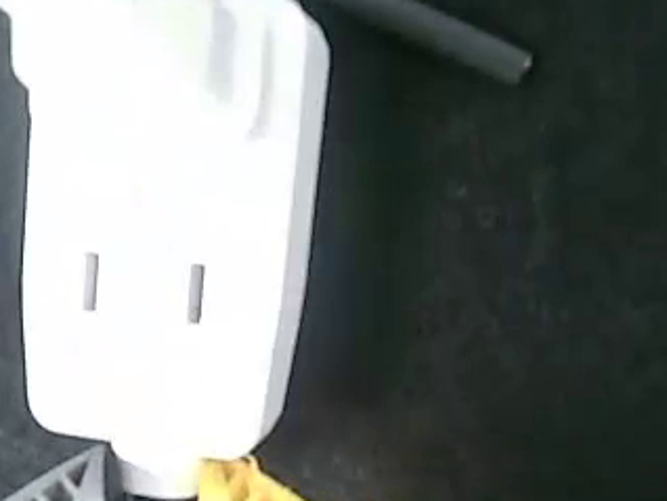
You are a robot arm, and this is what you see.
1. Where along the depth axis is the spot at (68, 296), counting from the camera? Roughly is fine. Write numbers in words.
Eleven centimetres
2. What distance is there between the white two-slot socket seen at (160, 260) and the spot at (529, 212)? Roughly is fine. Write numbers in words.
Five centimetres
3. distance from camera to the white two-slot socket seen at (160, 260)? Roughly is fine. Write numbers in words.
Ten centimetres
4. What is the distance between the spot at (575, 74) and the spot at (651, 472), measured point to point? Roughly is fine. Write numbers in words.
Five centimetres
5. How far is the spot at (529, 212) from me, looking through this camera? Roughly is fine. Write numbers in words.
Thirteen centimetres
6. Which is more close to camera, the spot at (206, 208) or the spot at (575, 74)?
The spot at (206, 208)
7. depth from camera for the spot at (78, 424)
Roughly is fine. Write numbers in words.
Eleven centimetres
